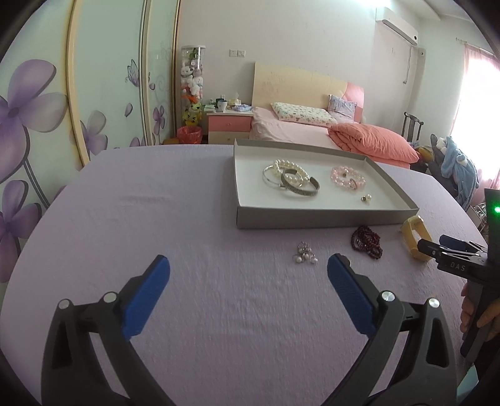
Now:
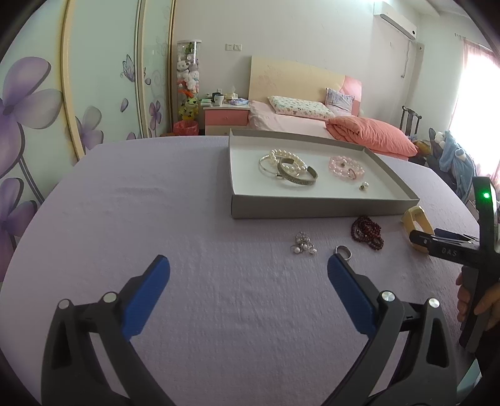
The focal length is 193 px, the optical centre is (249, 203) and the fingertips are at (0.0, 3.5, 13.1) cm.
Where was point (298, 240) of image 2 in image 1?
[300, 250]
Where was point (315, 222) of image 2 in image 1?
[316, 232]
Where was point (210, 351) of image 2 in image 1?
[216, 354]
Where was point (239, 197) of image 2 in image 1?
[244, 208]
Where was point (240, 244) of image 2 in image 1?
[244, 253]
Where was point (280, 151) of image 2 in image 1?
[283, 161]
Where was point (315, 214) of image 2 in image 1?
[316, 225]
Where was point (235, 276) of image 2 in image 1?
[240, 284]
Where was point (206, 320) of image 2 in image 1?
[212, 325]
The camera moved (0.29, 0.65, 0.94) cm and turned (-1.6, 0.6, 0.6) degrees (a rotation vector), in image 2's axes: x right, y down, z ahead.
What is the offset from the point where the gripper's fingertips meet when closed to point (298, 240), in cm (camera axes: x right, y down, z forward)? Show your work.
Match in image 1: (300, 250)
Lens distortion: small
Corrected for the turn = (300, 250) rotated by (1.6, -0.6, -0.6) degrees = (298, 244)
Disparity in y = 244 − 240 = 4 px, too small to triangulate
Depth by eye ≈ 20.0 cm
Right of the camera ≈ 5.4 cm
Down from the camera ≈ 3.9 cm
Offset = (right, down, depth) − fingertips = (5.4, 3.9, 20.0) − (0.0, 3.5, 13.1) = (5.4, 0.4, 6.9) cm
Would the fingertips close on that exact spot? no
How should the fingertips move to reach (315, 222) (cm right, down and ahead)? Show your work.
Match in image 1: (316, 232)
Lens distortion: small
Corrected for the turn = (316, 232) rotated by (1.6, -0.6, -0.6) degrees = (314, 226)
Disparity in y = 226 − 222 = 4 px, too small to triangulate
Depth by eye ≈ 22.8 cm
Right of the camera ≈ 8.2 cm
Down from the camera ≈ 2.3 cm
Offset = (right, down, depth) − fingertips = (8.2, 2.3, 22.8) − (0.0, 3.5, 13.1) = (8.2, -1.2, 9.7) cm
Would the fingertips close on that exact spot? no
